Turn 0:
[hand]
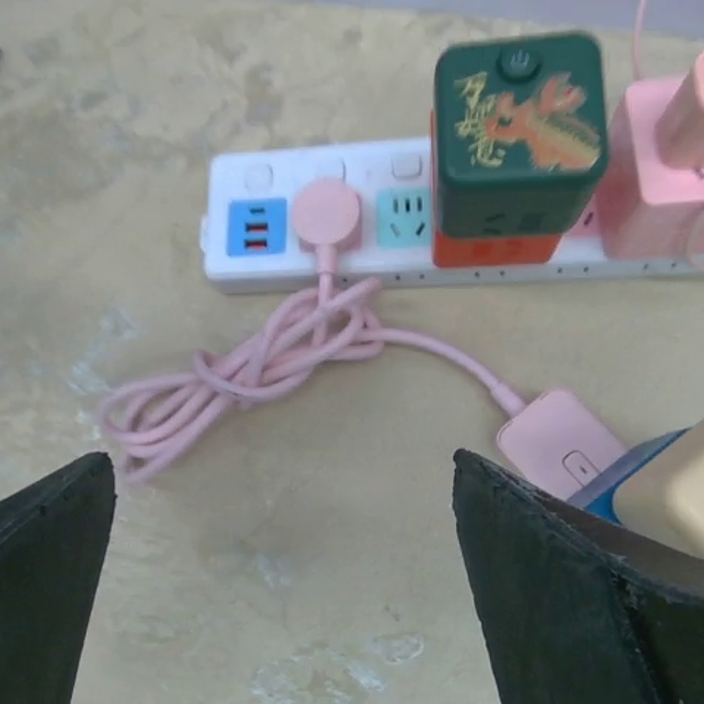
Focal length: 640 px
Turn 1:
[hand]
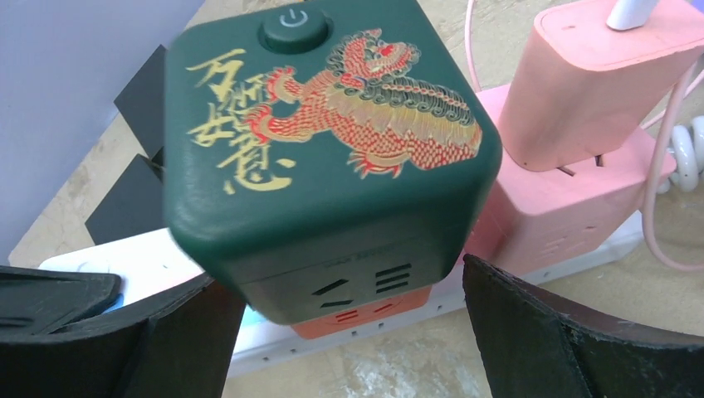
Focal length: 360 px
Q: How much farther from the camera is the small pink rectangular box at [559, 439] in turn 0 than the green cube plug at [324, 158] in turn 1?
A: 23.4 cm
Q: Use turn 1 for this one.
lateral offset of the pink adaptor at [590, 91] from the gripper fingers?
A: Right by 6.4 cm
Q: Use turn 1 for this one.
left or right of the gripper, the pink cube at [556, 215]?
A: Right
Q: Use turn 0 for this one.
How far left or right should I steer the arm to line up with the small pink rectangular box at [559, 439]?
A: Right by 13.0 cm
